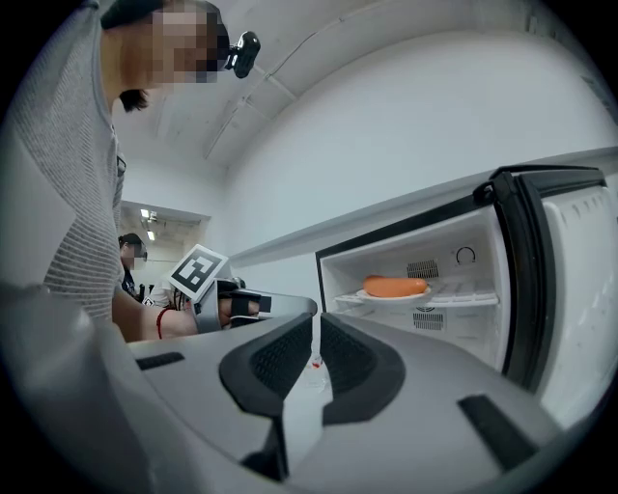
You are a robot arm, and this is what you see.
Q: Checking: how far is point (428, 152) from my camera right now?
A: 57.9 cm
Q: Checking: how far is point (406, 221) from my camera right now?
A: 19.9 cm
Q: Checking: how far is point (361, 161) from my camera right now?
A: 81.1 cm
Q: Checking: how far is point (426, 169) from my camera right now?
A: 59.3 cm
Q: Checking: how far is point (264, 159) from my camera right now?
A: 147.9 cm
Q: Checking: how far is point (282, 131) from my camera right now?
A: 132.4 cm
